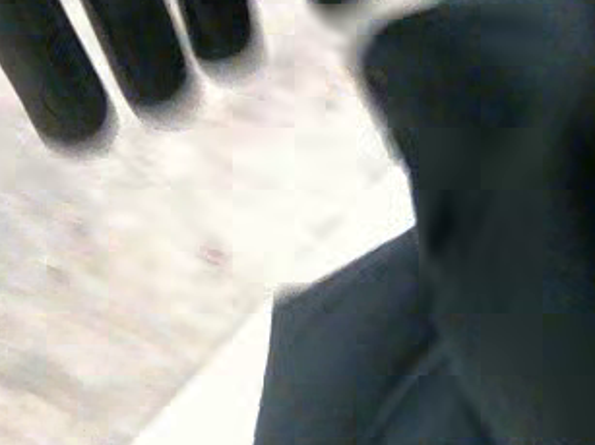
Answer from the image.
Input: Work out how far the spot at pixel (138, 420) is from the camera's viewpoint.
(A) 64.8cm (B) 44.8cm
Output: (A) 64.8cm
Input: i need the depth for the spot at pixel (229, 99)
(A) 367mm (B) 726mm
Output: (B) 726mm
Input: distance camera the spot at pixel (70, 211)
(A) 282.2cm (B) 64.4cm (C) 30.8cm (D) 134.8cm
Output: (B) 64.4cm
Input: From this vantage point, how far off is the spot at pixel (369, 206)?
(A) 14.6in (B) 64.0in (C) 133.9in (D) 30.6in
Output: (D) 30.6in
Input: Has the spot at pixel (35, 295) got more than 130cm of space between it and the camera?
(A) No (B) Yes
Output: (A) No
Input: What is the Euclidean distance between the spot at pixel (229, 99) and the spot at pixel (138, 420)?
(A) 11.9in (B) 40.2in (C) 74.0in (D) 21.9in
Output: (A) 11.9in
